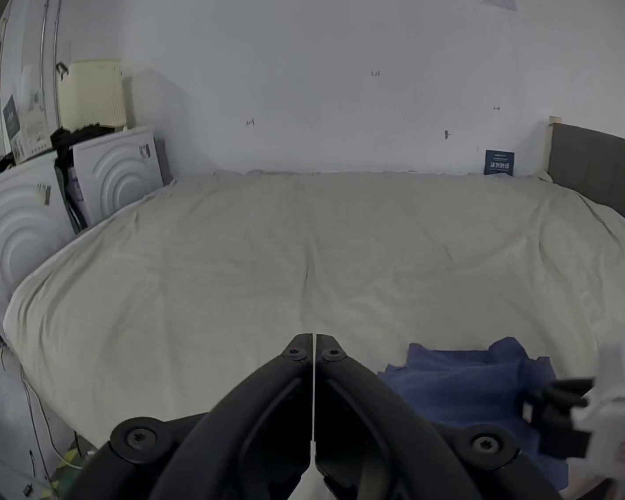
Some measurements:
<question>In terms of distance from the camera, does the point at (367, 314) exceed the point at (102, 192)? Yes or no?</question>
<answer>No</answer>
<question>Where along the depth axis is the point at (405, 301), counting from the camera? In centimeters, please.</question>
<answer>Roughly 36.2 cm</answer>
<question>How far back from the lens is the point at (503, 402)? In centimeters, please.</question>
<answer>Roughly 18.5 cm</answer>
